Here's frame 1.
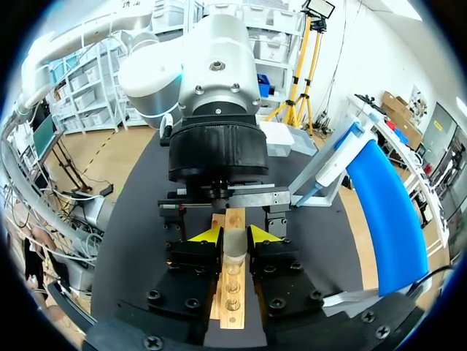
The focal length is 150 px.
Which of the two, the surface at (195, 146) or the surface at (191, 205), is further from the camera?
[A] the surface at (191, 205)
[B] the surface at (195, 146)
A
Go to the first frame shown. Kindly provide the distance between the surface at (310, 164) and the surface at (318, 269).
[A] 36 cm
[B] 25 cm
B
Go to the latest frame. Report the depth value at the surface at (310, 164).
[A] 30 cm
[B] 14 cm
A
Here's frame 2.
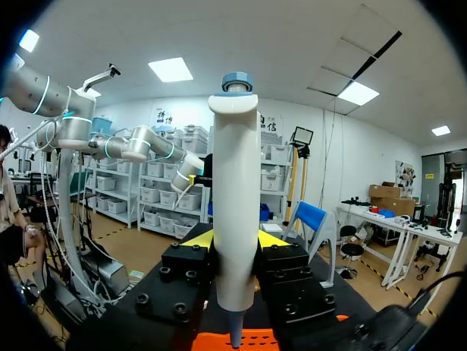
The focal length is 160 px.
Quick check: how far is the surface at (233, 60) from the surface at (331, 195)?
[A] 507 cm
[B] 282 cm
B
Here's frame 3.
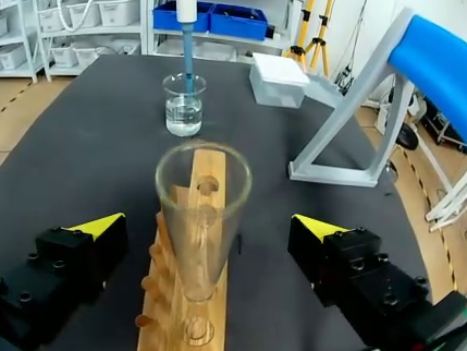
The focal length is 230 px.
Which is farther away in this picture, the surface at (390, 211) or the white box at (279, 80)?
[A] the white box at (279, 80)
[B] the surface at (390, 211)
A
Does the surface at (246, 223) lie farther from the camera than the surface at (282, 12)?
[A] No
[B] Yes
A
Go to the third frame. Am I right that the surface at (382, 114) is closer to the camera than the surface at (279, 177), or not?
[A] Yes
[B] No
B
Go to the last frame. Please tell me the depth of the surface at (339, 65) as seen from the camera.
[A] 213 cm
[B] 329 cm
A
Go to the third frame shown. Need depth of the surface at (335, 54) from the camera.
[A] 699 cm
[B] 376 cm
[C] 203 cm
C
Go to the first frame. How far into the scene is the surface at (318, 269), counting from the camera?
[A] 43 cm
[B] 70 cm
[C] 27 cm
C
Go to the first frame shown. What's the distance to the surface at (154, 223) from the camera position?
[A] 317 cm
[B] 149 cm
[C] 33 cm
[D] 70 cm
C
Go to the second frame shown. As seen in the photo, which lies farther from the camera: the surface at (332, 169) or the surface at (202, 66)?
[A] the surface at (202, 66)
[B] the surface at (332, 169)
B
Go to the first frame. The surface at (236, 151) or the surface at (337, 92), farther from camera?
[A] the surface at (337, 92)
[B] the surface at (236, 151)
A
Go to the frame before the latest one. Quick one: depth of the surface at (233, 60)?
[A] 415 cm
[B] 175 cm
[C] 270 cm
B
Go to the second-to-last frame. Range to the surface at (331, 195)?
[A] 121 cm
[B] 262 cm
B
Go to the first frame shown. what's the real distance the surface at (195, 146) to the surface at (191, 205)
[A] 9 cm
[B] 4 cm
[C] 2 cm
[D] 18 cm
A
